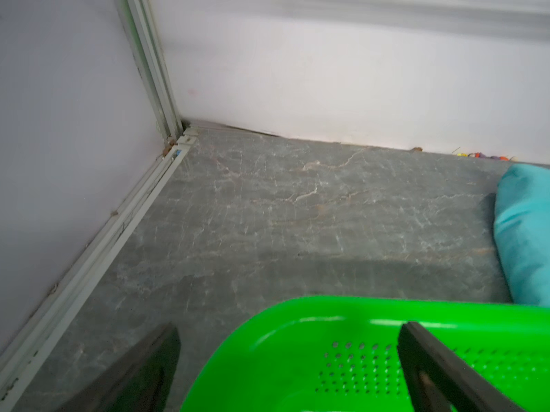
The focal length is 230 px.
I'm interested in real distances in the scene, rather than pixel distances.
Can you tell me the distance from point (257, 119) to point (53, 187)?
299mm

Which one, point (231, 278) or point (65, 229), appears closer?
point (231, 278)

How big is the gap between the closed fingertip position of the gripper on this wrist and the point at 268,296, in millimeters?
136

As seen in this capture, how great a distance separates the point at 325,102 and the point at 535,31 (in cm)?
29.0

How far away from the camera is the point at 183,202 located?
1.014ft

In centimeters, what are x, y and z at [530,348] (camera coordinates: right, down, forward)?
(13.8, 7.2, 11.9)

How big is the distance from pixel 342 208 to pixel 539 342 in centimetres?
20.5

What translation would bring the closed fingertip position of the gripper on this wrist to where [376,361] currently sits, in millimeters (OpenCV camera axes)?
(56, 36, 39)

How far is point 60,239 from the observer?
0.281m

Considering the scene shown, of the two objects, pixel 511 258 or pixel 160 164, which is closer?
pixel 511 258

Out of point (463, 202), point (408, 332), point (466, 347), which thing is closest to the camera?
point (408, 332)

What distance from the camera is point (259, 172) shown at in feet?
1.152

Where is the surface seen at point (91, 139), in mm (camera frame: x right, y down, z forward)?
(-235, -80, 307)

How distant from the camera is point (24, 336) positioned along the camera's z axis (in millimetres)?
241

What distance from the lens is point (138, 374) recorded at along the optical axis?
0.258 ft

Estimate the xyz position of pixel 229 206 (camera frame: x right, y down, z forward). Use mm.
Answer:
(-58, 0, 306)

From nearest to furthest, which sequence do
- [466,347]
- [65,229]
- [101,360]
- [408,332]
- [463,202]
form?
1. [408,332]
2. [466,347]
3. [101,360]
4. [65,229]
5. [463,202]

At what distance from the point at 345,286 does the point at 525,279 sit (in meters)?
0.171

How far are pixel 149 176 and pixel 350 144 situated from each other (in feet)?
1.167

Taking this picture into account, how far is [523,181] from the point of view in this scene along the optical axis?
28.2 centimetres

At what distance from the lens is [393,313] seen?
0.119 m

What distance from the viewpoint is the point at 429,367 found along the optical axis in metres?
0.070

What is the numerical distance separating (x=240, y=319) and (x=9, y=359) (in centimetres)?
21.2

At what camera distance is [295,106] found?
40.4 centimetres

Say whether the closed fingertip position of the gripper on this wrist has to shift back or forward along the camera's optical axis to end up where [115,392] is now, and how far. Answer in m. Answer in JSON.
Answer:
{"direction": "back", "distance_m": 0.026}

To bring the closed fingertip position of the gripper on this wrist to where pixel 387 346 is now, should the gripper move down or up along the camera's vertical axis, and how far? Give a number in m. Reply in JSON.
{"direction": "down", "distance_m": 0.024}
